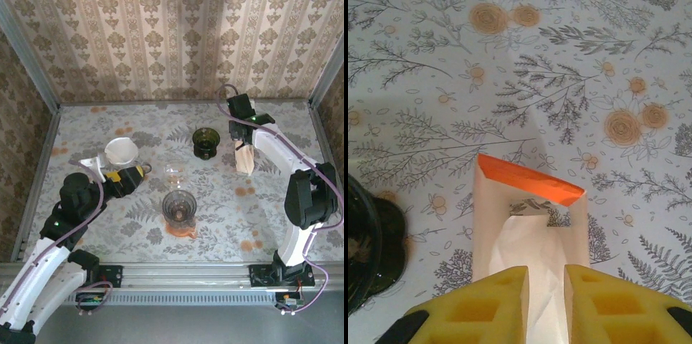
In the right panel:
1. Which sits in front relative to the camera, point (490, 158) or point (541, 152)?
Of point (490, 158) and point (541, 152), nearest the camera position is point (490, 158).
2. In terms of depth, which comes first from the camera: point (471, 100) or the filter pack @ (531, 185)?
Between point (471, 100) and the filter pack @ (531, 185), the lens is nearest to the filter pack @ (531, 185).
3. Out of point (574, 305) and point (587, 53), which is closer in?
Between point (574, 305) and point (587, 53), the one closer to the camera is point (574, 305).
